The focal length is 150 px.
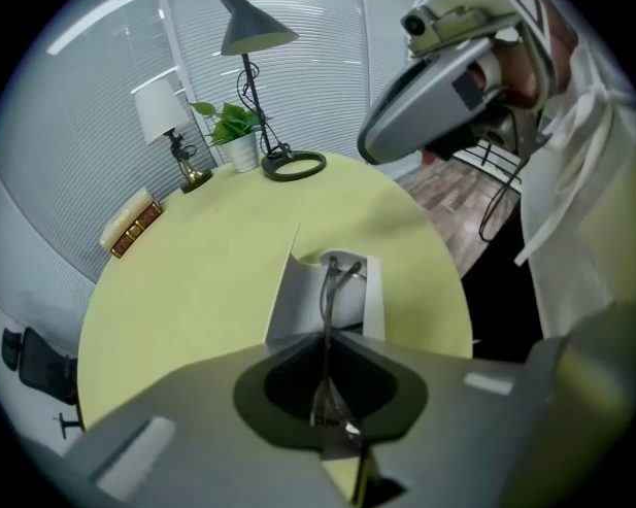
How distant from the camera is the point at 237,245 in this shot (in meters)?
0.213

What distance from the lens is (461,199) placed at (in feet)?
4.298

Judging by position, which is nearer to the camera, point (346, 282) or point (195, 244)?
point (346, 282)

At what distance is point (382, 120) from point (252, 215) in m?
0.238

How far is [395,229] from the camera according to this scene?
0.623 feet

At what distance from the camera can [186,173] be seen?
40.9cm

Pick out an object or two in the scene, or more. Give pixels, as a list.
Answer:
- case (293, 299)
- small shaded lamp (165, 117)

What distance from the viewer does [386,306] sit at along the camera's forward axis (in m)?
0.133

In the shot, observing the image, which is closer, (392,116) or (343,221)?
(392,116)

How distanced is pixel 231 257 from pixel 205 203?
0.242 m

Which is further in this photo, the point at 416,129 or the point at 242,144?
the point at 242,144

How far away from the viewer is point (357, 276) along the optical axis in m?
0.153

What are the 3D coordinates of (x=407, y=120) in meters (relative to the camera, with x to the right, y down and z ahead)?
(0.048, -0.072, 0.061)

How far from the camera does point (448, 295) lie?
128 mm

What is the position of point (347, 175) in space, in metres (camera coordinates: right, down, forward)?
(0.060, -0.159, 0.292)

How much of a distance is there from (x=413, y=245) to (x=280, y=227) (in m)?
0.180

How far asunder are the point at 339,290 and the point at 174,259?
0.291m

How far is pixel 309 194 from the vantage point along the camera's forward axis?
266mm
